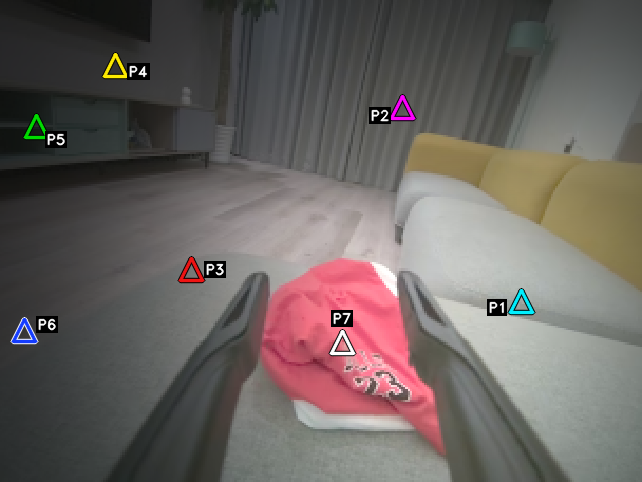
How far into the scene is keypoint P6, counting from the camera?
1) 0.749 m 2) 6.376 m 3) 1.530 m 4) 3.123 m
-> 1
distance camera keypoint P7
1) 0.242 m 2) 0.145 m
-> 1
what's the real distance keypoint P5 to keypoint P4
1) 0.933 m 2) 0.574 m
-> 1
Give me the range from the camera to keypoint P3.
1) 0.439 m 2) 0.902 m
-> 1
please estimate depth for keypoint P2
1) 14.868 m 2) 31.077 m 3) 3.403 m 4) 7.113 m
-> 3
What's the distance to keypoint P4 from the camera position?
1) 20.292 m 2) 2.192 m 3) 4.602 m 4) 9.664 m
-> 2
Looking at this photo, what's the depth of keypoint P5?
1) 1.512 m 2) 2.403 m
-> 1
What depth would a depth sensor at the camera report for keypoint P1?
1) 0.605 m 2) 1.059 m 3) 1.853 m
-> 1
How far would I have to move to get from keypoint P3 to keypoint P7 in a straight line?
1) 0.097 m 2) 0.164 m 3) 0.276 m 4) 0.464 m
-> 3
